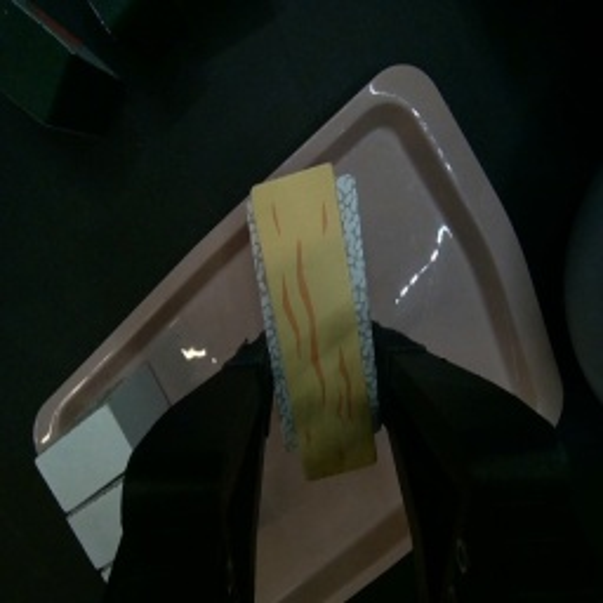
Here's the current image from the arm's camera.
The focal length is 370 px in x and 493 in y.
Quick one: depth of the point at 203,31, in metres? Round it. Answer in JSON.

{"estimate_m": 0.18}

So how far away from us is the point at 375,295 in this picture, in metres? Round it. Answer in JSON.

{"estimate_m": 0.20}

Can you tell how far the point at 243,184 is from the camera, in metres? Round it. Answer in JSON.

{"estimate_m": 0.19}

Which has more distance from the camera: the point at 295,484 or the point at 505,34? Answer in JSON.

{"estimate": "point at 295,484"}

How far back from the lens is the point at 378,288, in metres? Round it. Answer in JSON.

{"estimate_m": 0.20}

